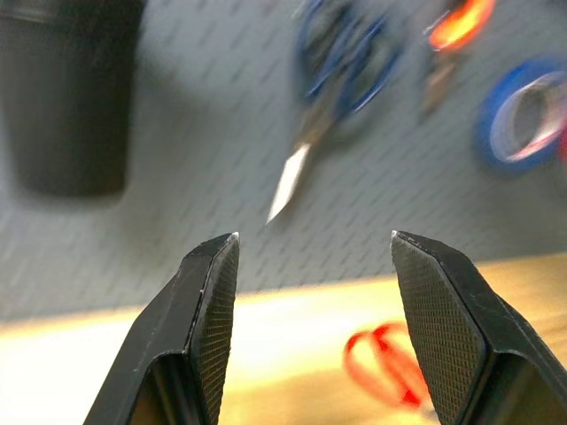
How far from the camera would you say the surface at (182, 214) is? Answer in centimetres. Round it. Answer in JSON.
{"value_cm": 33}
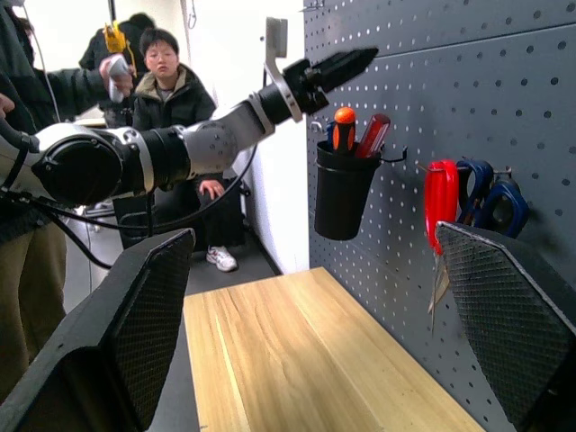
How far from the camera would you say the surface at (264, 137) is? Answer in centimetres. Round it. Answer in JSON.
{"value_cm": 42}
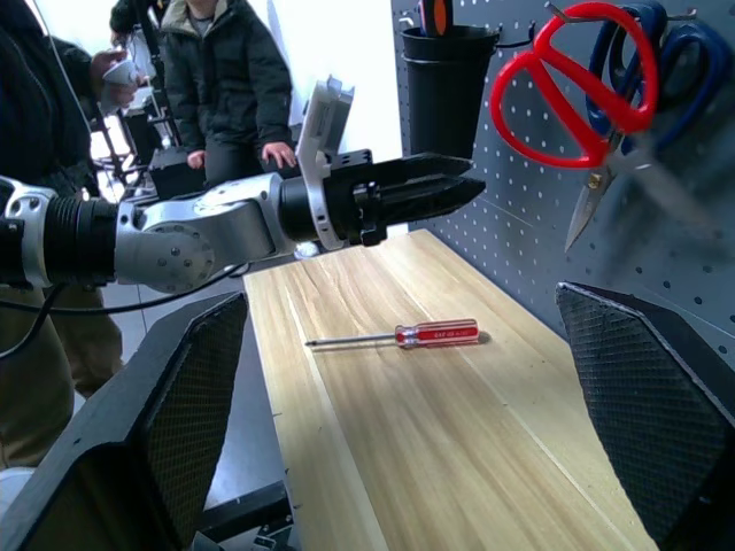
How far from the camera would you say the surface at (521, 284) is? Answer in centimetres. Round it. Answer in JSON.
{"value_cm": 51}
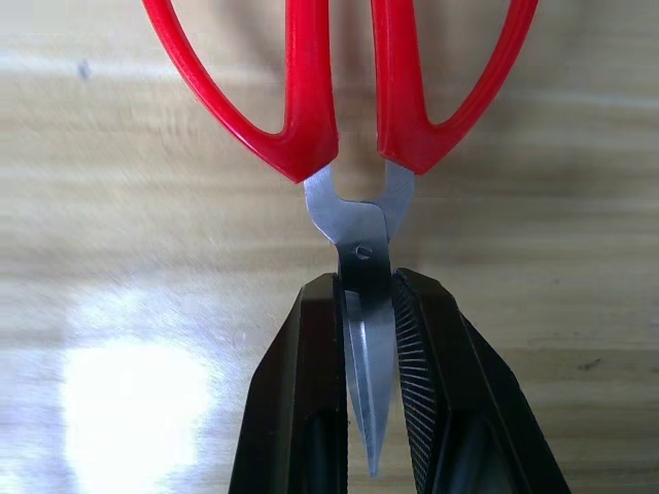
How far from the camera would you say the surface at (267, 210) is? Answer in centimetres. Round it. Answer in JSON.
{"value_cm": 13}
